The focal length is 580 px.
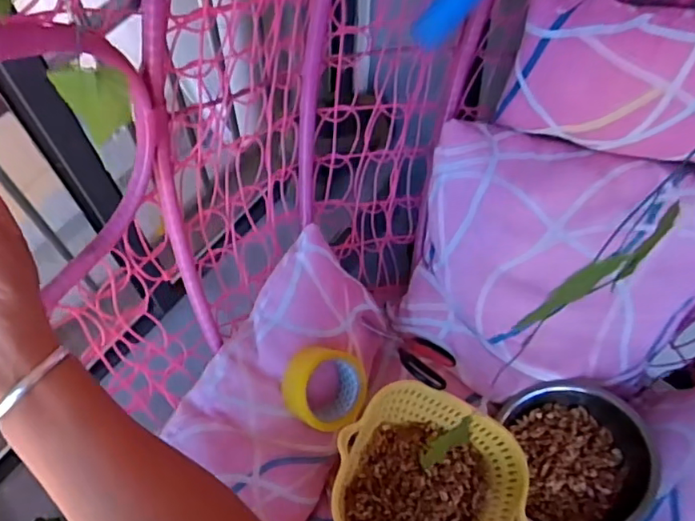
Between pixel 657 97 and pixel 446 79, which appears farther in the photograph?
pixel 446 79

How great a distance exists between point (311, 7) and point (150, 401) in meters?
0.49

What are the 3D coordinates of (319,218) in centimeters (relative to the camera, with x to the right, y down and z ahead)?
(-4.6, -6.0, 86.4)

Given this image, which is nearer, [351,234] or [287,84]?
[287,84]

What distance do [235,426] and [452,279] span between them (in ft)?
1.23

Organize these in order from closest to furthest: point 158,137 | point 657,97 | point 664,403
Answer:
point 158,137 → point 657,97 → point 664,403

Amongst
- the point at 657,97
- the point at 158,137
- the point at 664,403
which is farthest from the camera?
the point at 664,403

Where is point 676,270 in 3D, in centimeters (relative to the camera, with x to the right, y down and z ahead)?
(42.5, 1.7, 79.1)

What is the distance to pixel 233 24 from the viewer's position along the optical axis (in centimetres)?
58.3

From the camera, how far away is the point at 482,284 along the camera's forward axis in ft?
2.74

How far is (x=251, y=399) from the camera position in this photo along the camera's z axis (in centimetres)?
71.2

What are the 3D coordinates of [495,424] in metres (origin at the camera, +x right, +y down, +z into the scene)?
(0.194, 0.221, 0.772)

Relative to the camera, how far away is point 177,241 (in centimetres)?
68.3

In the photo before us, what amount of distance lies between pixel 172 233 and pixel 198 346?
172 mm

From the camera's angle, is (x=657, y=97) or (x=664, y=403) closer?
(x=657, y=97)

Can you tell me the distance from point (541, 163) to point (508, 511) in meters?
0.46

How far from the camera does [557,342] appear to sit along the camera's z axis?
82.5 centimetres

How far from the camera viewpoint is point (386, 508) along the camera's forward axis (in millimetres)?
734

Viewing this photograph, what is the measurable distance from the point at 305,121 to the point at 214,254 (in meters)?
0.21

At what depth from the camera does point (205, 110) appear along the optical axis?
0.62 meters

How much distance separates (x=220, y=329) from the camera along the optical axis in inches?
30.81

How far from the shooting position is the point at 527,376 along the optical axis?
83.8 centimetres

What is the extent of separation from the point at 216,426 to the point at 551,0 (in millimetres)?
628
